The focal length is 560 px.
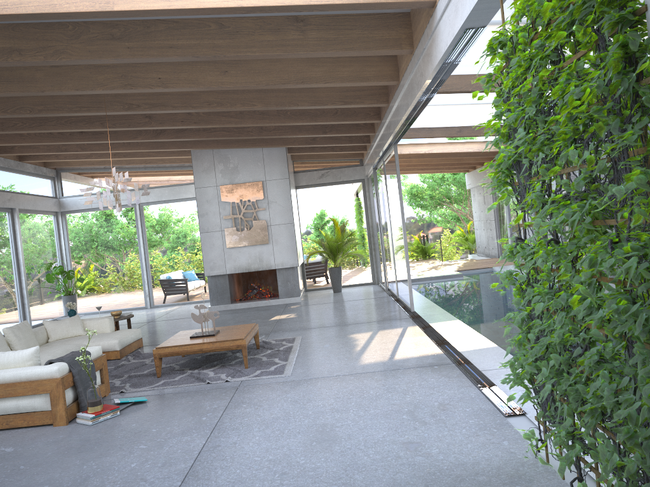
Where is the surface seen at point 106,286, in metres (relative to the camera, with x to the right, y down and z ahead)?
(-5.55, 1.09, 14.32)

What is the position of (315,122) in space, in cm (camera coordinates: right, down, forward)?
(-16, -197, 912)

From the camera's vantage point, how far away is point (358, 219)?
14.2 m

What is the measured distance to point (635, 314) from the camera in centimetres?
187

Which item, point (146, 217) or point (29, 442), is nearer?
point (29, 442)

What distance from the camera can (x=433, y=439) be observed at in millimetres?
3699

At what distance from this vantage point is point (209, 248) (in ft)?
39.8

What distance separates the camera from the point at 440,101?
9.75 meters

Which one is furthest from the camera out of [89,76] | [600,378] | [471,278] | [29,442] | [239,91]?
[471,278]

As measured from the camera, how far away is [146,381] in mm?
6189

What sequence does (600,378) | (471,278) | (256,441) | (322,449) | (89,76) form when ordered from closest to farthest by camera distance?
(600,378), (322,449), (256,441), (89,76), (471,278)

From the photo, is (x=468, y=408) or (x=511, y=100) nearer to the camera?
(x=511, y=100)

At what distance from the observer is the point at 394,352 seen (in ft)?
20.8

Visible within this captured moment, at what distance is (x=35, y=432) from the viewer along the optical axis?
477 cm

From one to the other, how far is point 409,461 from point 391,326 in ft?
15.3

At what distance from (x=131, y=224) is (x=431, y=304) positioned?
326 inches

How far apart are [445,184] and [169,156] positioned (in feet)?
45.8

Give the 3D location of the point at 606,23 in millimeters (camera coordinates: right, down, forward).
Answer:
(873, -682, 1746)

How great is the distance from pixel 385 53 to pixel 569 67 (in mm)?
3512

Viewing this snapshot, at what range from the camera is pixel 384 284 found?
1268cm

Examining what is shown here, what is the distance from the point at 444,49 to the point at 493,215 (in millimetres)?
14438

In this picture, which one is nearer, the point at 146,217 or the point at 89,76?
the point at 89,76

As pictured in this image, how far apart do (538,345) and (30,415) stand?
4.36 m
